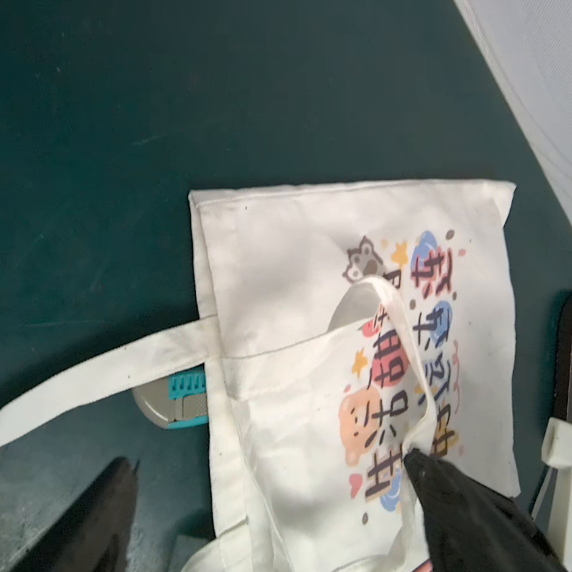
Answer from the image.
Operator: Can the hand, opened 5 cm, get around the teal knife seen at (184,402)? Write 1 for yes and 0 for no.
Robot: 1
